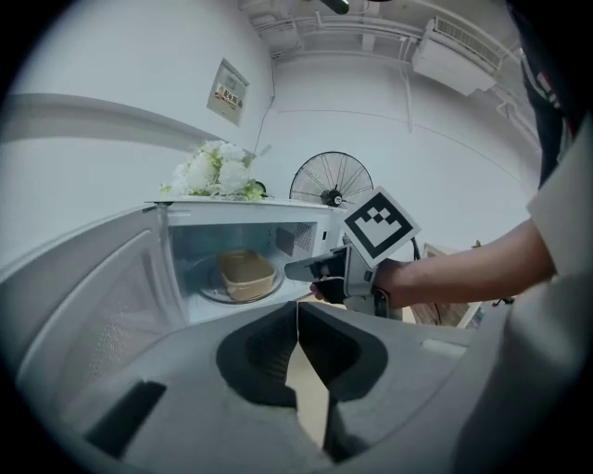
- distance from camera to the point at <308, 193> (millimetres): 1133
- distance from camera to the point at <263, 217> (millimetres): 234
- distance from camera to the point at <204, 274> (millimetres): 339
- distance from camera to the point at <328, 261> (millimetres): 171
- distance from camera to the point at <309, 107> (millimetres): 1377
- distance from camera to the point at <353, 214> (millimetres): 144
